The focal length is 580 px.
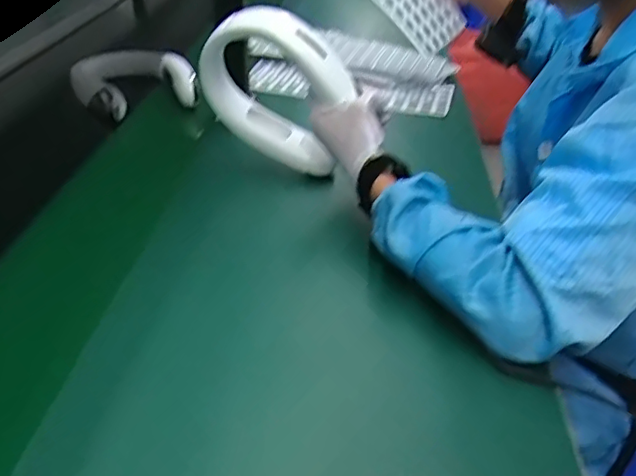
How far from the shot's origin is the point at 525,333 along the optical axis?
18.32 inches

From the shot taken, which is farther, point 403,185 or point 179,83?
point 179,83

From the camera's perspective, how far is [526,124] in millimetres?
736

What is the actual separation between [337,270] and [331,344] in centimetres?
9.6

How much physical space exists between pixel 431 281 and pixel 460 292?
0.124 feet

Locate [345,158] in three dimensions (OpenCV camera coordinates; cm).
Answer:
(3.0, -8.6, 62.8)

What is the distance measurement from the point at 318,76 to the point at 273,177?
156 mm

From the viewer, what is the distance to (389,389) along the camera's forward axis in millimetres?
727

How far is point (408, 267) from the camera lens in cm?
53.5

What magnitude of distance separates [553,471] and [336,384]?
0.877 ft

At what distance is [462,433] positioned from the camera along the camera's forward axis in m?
0.693

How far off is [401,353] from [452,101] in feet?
1.516

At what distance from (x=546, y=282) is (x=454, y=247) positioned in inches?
3.25

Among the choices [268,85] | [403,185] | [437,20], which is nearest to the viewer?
[403,185]

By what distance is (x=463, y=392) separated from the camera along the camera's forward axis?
691mm

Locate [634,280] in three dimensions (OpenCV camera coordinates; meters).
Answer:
(0.254, 0.034, 0.466)

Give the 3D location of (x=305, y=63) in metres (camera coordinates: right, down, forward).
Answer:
(-0.013, -0.185, 0.614)

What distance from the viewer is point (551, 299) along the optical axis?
0.451 metres

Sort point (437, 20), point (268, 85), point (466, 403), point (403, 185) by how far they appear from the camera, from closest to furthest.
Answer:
point (403, 185)
point (466, 403)
point (437, 20)
point (268, 85)

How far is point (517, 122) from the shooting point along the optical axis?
0.770 metres

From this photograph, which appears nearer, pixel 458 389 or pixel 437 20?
pixel 458 389

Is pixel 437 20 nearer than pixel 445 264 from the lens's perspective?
No

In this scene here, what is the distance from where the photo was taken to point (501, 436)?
67.6cm
